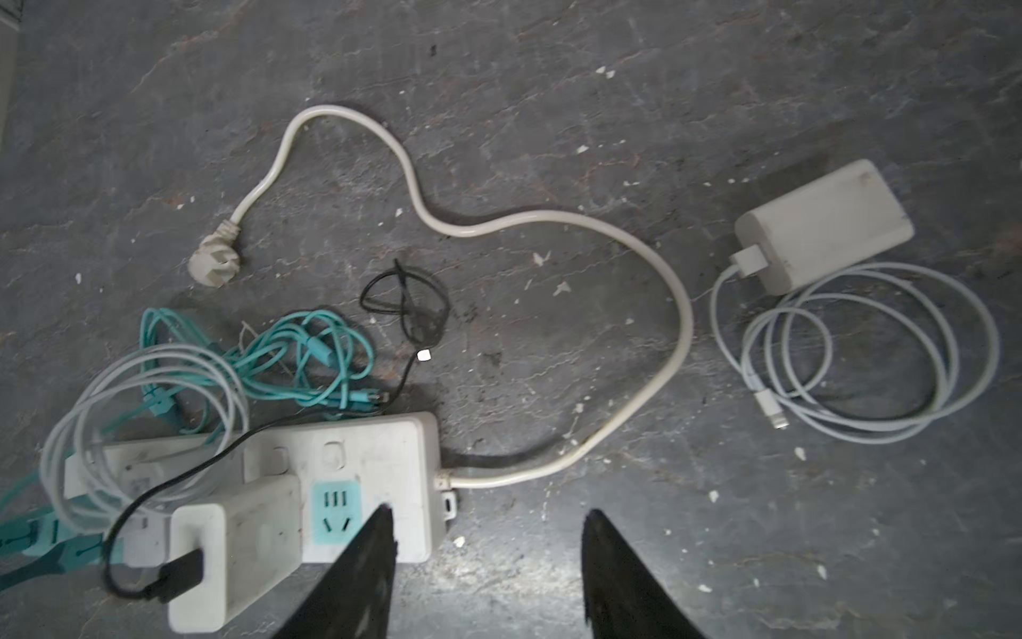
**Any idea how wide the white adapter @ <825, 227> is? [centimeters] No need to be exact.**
4 cm

